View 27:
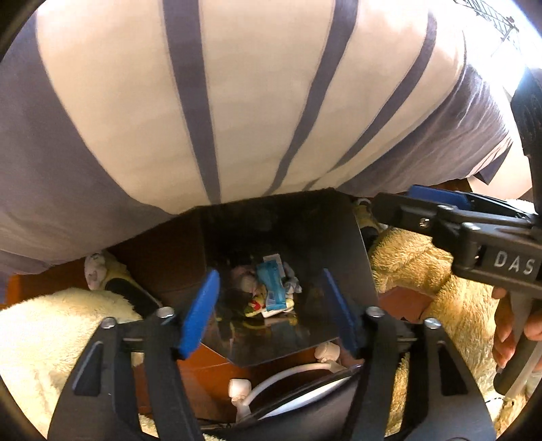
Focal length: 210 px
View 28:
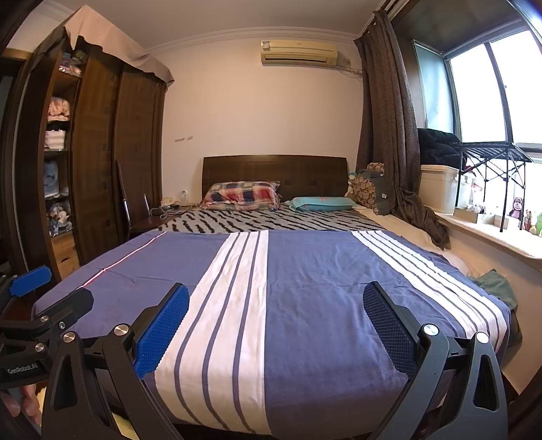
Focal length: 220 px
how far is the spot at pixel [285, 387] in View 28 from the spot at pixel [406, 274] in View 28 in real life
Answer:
541mm
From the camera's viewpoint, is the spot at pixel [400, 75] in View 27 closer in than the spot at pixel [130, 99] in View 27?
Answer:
No
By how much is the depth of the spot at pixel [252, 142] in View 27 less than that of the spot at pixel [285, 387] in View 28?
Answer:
165mm
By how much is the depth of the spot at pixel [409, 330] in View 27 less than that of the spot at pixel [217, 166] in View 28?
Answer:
2041mm
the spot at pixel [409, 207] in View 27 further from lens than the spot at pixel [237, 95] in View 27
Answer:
Yes
